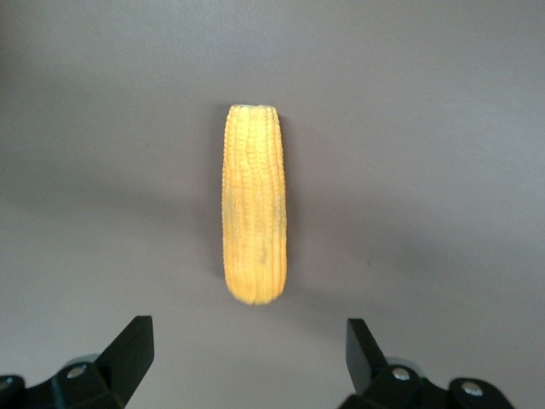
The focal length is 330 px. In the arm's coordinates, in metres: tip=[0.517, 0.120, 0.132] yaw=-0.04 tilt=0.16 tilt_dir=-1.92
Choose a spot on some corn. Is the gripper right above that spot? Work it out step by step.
Corn: at (254, 221)
Spot straight below the gripper: (264, 256)
Offset right in the picture: about -0.006 m
Offset up in the picture: about 0.027 m
Picture right, in the arm's axes = (cos(yaw), sin(yaw)) = (cos(-0.04), sin(-0.04)) = (0.999, -0.040)
Picture up, in the arm's axes = (-sin(yaw), cos(yaw)) = (0.040, 0.999)
Move = offset right * picture right + offset up * picture up = -0.006 * (0.999, -0.040) + 0.027 * (0.040, 0.999) = (-0.005, 0.027) m
New position = tip + move = (0.517, 0.120) + (-0.005, 0.027) = (0.512, 0.147) m
Length of the move = sqrt((-0.005)^2 + 0.027^2) = 0.027 m
Lined up (within 0.02 m)? 0.027 >= 0.02, so no
